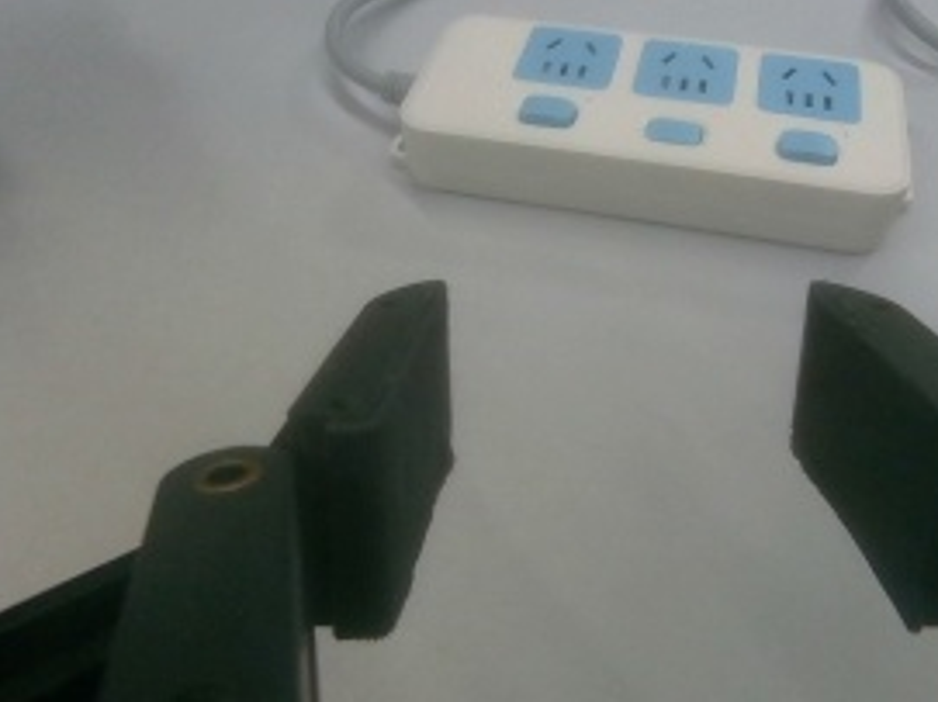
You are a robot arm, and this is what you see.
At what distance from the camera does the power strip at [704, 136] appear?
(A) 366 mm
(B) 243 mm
B
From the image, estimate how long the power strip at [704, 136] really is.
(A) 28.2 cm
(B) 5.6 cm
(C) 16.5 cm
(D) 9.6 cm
C
